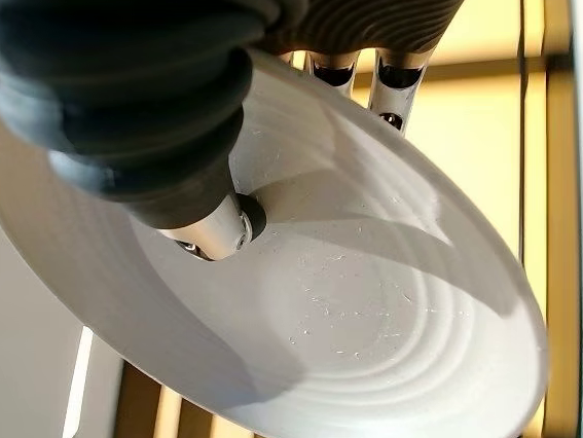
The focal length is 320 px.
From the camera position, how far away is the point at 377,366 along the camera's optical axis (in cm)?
16.8

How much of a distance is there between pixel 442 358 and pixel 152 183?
0.476ft

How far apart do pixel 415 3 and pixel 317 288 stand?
115mm

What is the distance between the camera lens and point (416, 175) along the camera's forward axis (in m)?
0.083

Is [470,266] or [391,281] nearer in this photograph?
[470,266]

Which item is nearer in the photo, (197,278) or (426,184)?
(426,184)

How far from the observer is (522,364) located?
11.2cm

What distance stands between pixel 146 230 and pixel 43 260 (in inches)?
2.21

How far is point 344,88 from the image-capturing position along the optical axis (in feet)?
0.387

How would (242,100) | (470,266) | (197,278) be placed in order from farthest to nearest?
(197,278)
(470,266)
(242,100)

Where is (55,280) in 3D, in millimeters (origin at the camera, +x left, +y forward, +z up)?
(130, 174, -34)

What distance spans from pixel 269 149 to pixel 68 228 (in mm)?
124

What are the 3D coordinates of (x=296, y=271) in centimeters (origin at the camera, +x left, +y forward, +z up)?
(-0.2, 15.4, -2.5)

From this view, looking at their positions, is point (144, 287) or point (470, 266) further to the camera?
point (144, 287)

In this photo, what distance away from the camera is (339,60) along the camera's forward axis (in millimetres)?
106

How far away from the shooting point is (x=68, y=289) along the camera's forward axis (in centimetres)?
17.8

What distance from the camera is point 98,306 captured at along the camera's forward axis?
18.6 cm

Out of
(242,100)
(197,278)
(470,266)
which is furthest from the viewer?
(197,278)

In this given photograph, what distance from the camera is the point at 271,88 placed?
0.080 m

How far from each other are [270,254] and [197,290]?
60 millimetres

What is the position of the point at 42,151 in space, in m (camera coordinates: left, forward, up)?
(0.108, 0.139, 0.029)

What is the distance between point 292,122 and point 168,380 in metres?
0.183

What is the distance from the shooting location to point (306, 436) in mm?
198
